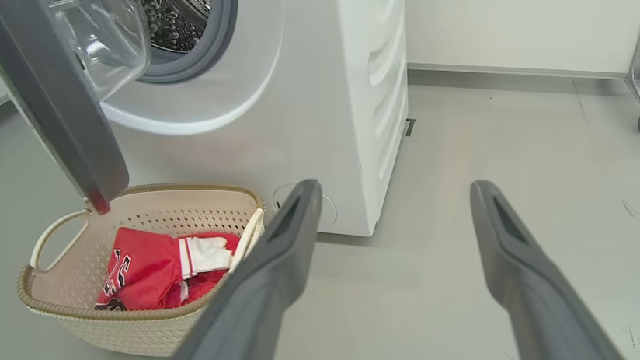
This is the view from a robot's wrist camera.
Quick one: the surface at x=241, y=94 or the surface at x=413, y=100, which is farther out from the camera? surface at x=413, y=100
how far away is the surface at x=625, y=21 from the camera in this shot
I need it in cm. 79.6
depth from camera for the surface at x=330, y=92
I need it in cm. 47.1
